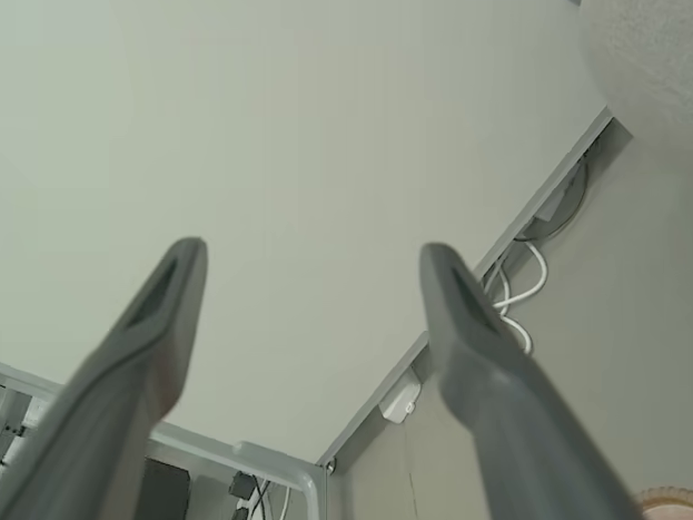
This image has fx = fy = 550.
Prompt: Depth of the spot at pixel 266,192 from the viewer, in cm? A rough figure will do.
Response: 79 centimeters.

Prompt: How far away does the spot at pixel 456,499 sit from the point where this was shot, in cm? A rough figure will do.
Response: 84 centimeters.

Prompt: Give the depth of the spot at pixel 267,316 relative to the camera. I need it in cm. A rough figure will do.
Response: 91 centimeters.

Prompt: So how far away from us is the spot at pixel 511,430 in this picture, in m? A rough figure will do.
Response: 0.07 meters.

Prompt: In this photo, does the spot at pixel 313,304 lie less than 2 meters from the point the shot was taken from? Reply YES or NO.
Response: YES.

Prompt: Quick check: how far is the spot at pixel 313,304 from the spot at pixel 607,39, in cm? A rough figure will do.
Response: 63 centimeters.

